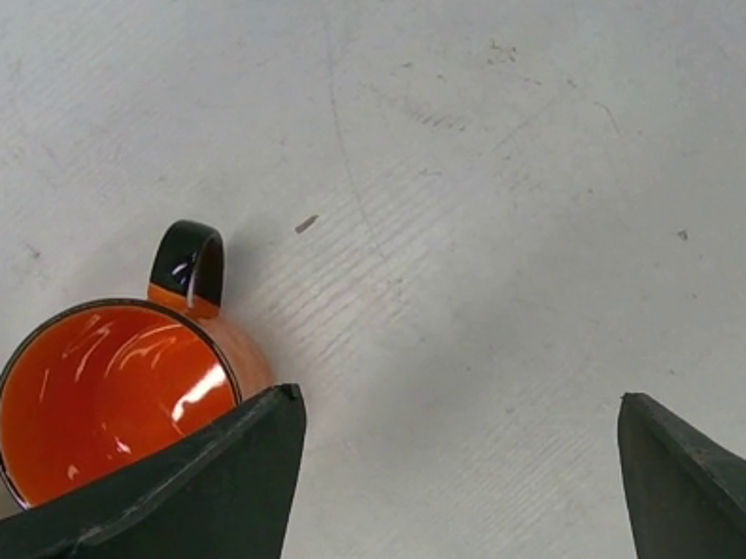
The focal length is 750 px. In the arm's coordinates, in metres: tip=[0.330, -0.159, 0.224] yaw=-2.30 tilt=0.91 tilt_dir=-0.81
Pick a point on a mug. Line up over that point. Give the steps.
Mug: at (118, 378)
Where the gripper would land: (429, 367)
Gap right in the picture: about -0.141 m
Gap up in the picture: about -0.006 m
Picture right, in the arm's axes = (cos(yaw), sin(yaw)) = (cos(-2.30), sin(-2.30)) = (-0.666, -0.746)
Picture up, in the arm's axes = (-sin(yaw), cos(yaw)) = (0.746, -0.666)
Move = gap right * picture right + gap up * picture up = -0.141 * (-0.666, -0.746) + (-0.006) * (0.746, -0.666) = (0.089, 0.109) m
Target = tip + move = (0.330, -0.159) + (0.089, 0.109) = (0.419, -0.050) m
Length of the move = sqrt(0.089^2 + 0.109^2) = 0.141 m
Lined up already (within 0.02 m)? 0.141 >= 0.02, so no
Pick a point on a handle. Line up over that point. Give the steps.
Handle: at (189, 261)
Where the gripper would land: (429, 367)
Gap right in the picture: about -0.092 m
Gap up in the picture: about 0.041 m
Picture right, in the arm's axes = (cos(yaw), sin(yaw)) = (cos(-2.30), sin(-2.30)) = (-0.666, -0.746)
Picture up, in the arm's axes = (-sin(yaw), cos(yaw)) = (0.746, -0.666)
Move = gap right * picture right + gap up * picture up = -0.092 * (-0.666, -0.746) + 0.041 * (0.746, -0.666) = (0.092, 0.041) m
Target = tip + move = (0.330, -0.159) + (0.092, 0.041) = (0.422, -0.118) m
Length of the move = sqrt(0.092^2 + 0.041^2) = 0.101 m
Lined up already (within 0.02 m)? 0.101 >= 0.02, so no
